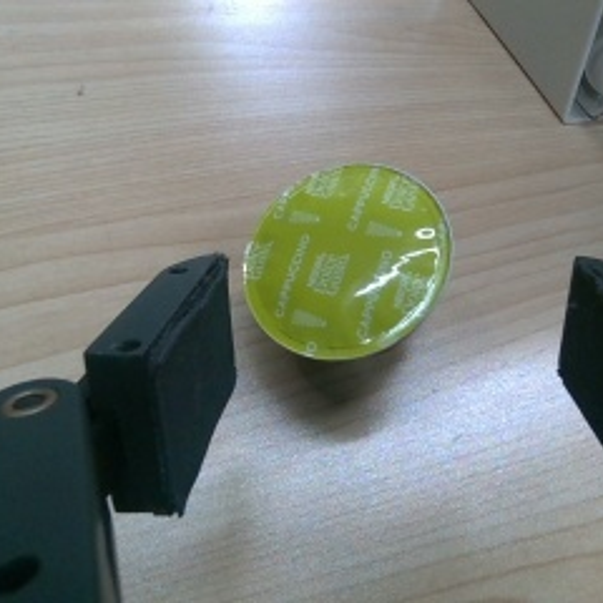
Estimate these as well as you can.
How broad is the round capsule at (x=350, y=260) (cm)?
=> 4.9 cm
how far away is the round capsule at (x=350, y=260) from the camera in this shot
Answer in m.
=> 0.127 m
